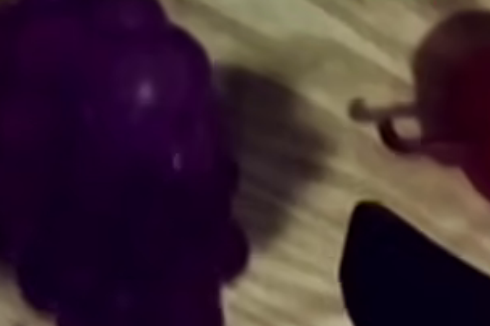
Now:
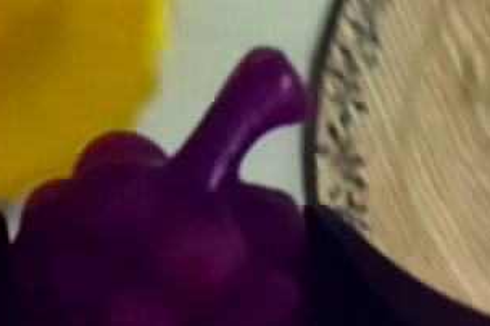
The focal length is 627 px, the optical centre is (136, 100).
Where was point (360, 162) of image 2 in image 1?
out of view
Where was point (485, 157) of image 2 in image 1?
hidden
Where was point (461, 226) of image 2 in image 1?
hidden
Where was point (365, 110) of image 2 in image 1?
out of view
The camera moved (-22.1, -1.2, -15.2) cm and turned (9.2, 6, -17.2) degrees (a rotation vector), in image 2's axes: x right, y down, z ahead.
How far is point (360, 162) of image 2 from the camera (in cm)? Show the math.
In image 1: out of view, so can't triangulate
Depth: about 30.8 cm
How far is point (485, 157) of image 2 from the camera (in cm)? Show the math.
In image 1: hidden, so can't triangulate
Depth: about 32.4 cm
